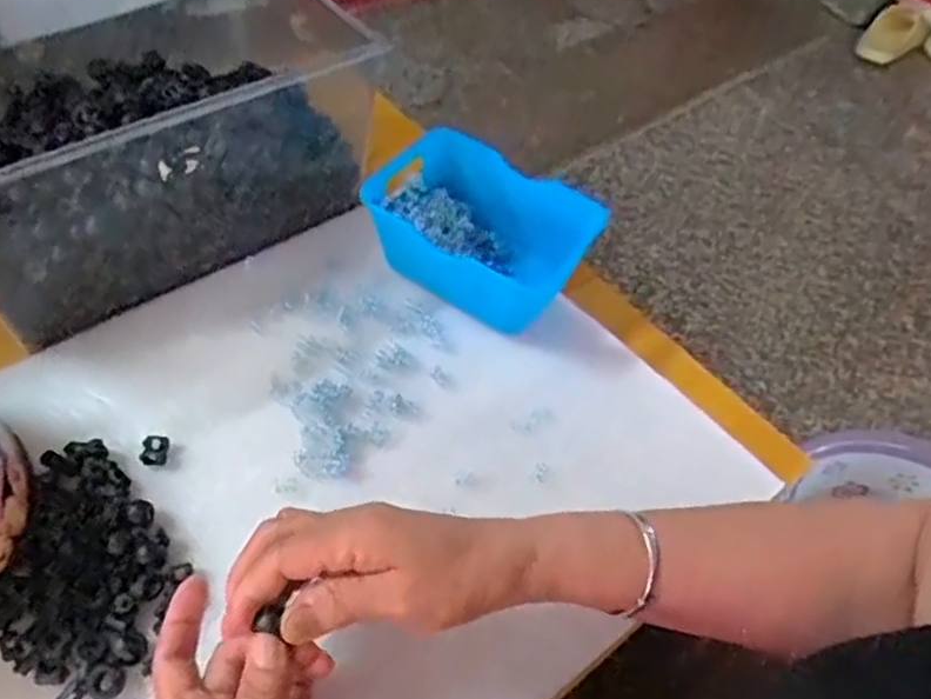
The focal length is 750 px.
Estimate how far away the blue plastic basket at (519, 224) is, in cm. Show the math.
Edges: (380, 168), (568, 281)
Real size ≈ 16.3 cm
Size in the image = √((568 - 380)² + (281 - 168)²) = 219 px
Distance = focal length × real size / size in the image = 750 × 16.3 / 219 = 55.8 cm
